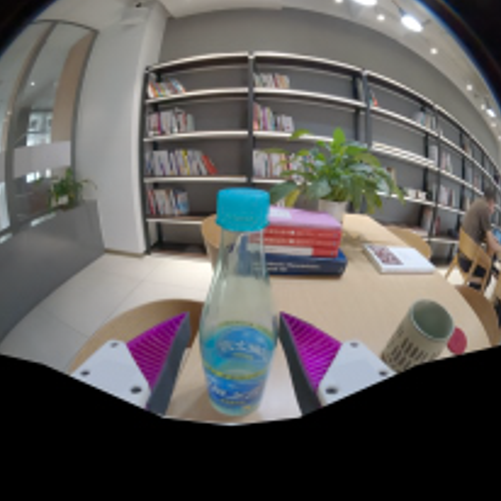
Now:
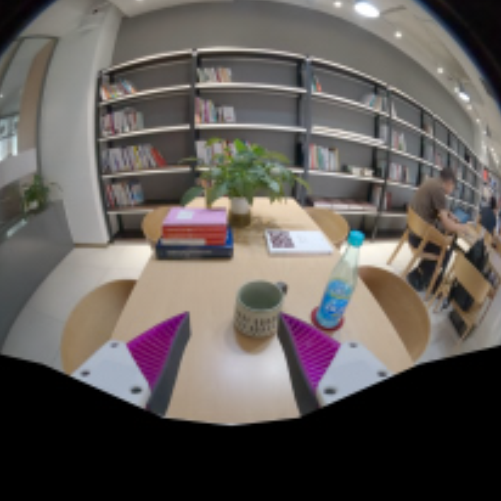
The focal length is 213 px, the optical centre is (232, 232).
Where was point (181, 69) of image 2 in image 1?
[235, 73]
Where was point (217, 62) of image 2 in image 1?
[274, 69]
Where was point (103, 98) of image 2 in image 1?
[150, 95]
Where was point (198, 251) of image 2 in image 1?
[300, 265]
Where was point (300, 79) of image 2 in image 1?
[356, 92]
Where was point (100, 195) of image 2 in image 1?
[141, 200]
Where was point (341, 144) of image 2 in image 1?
[397, 164]
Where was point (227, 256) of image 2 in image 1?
[336, 273]
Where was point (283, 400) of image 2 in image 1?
out of view
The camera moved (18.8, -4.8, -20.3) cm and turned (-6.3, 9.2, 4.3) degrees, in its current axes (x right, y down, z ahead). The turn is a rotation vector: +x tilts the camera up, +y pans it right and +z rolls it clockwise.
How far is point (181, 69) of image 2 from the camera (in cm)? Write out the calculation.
Same point in image 1: (235, 73)
Lens distortion: too large to triangulate
Depth by eye ≈ 168.9 cm
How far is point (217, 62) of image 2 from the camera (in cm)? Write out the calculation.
Same point in image 1: (274, 69)
Lens distortion: too large to triangulate
Depth by eye ≈ 168.3 cm
